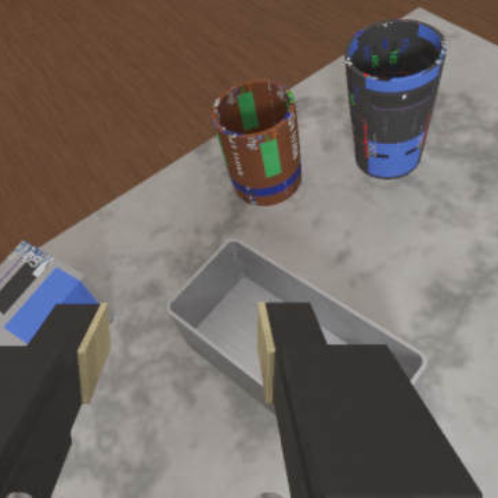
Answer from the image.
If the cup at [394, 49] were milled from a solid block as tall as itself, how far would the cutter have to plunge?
9.5cm.
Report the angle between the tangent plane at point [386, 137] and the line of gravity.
4 degrees.
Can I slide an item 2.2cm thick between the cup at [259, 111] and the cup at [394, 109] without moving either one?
Yes.
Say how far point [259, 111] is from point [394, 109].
11.0cm.
